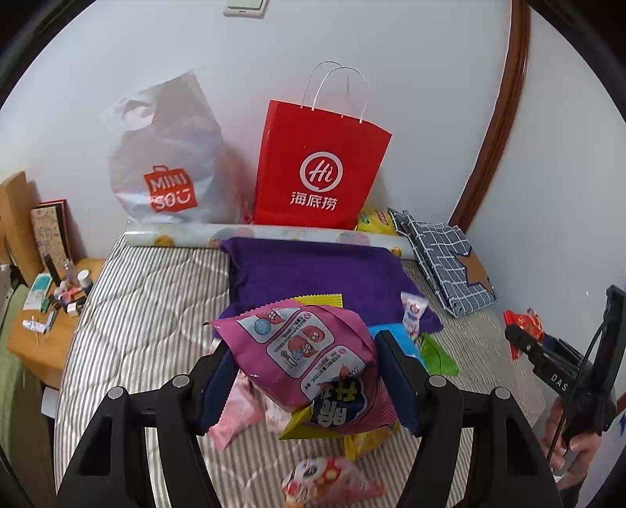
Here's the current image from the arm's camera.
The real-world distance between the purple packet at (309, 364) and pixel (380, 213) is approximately 0.592m.
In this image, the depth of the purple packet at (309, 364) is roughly 0.096m.
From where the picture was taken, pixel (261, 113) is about 0.430m away.
